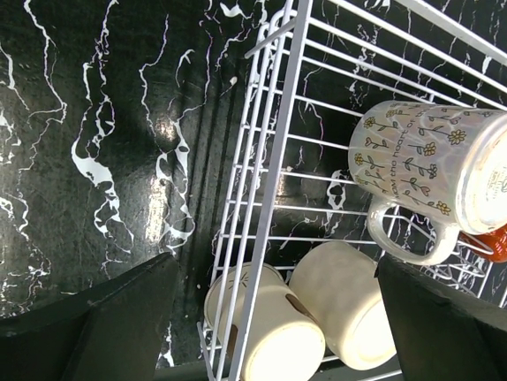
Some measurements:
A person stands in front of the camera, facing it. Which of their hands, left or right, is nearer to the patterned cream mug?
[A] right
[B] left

[B]

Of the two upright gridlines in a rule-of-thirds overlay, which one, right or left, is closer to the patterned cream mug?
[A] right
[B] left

[A]

